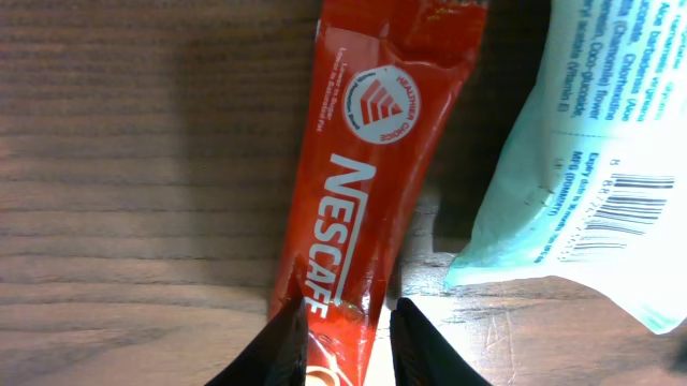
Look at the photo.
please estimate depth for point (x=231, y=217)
9.0 cm
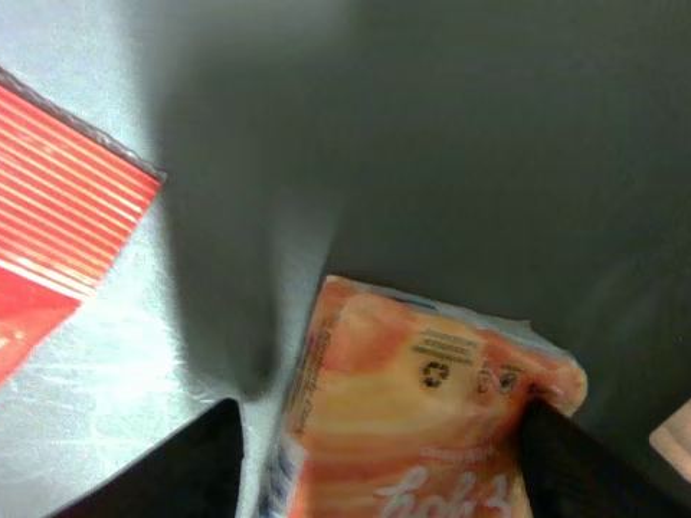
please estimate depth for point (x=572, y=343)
10.0 cm
